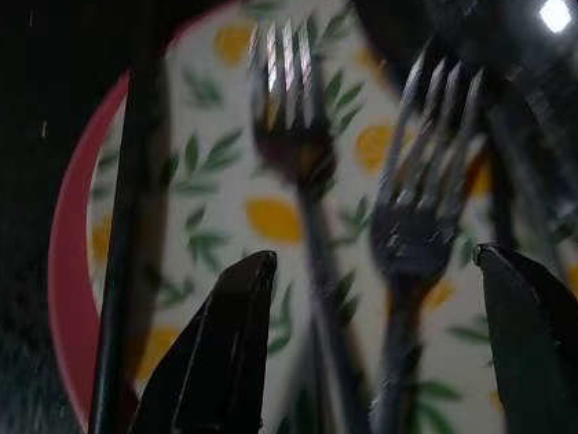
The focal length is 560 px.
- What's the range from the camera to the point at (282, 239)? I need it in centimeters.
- 16.8 centimetres
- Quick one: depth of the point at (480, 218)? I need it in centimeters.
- 16.6 centimetres
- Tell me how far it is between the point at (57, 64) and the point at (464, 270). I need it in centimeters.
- 18.0 centimetres
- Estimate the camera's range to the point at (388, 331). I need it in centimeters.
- 14.9 centimetres
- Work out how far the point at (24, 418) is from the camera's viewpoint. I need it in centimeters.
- 15.7 centimetres
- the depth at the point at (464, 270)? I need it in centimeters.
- 15.8 centimetres
